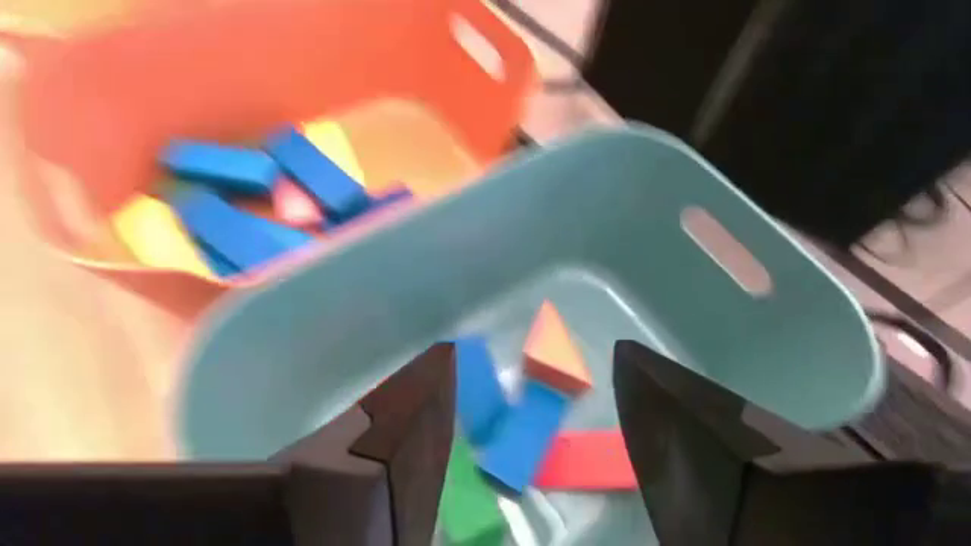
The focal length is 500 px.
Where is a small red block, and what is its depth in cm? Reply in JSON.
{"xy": [587, 461], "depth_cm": 27.9}
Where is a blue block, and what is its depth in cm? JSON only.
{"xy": [513, 452], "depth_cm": 26.9}
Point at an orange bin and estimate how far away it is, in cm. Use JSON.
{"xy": [228, 69], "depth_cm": 33.8}
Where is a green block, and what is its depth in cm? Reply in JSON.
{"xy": [474, 524], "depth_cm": 23.4}
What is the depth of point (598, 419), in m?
0.303
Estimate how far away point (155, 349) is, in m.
0.307
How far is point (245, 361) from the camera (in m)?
0.216
